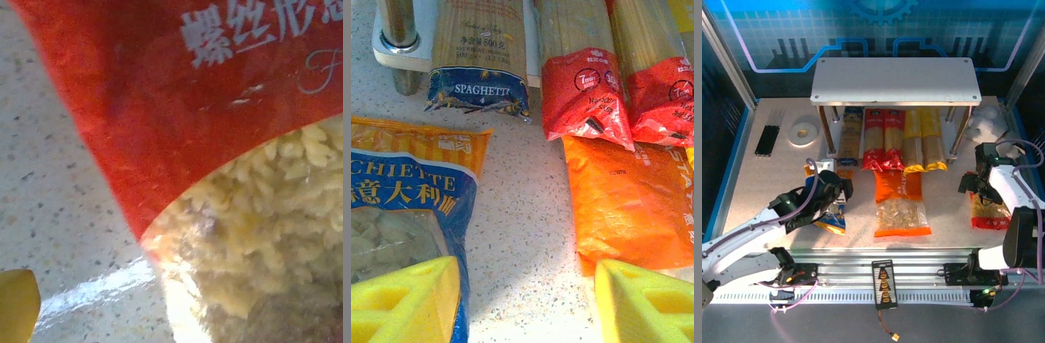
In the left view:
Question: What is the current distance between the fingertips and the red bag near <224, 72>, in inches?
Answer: about 2.2 in

